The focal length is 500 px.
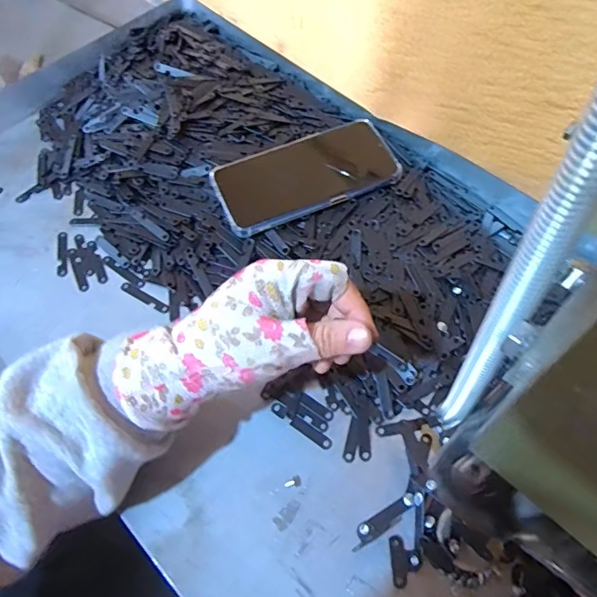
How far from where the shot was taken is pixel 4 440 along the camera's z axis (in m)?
0.277

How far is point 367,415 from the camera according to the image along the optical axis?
37.0 cm

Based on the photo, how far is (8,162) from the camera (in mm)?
525

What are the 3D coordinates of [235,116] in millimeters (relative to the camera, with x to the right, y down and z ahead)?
(-63, -184, 502)

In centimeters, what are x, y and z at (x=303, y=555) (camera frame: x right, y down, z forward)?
(0.3, 16.8, 32.5)

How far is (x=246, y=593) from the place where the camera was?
31.5cm

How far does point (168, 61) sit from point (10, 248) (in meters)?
0.264

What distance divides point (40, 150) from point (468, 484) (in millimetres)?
532

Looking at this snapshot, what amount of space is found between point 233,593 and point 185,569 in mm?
36

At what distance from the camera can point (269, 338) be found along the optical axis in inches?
10.81

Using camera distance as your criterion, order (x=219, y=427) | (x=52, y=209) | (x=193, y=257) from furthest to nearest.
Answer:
1. (x=52, y=209)
2. (x=193, y=257)
3. (x=219, y=427)

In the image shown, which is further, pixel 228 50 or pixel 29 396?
pixel 228 50

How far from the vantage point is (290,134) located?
19.40 inches

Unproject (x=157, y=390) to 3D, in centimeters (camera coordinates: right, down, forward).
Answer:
(-8.1, 5.3, 28.5)

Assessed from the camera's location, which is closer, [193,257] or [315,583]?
[315,583]

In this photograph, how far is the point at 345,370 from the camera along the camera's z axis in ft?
1.272

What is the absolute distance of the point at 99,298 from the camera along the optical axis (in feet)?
1.434

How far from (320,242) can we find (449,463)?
0.911 feet

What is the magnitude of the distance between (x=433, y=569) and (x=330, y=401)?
128mm

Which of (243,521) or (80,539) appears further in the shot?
(80,539)

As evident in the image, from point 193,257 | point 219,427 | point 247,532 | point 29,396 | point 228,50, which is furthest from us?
point 228,50

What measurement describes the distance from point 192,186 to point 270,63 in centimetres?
18.7

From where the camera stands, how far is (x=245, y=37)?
584 millimetres
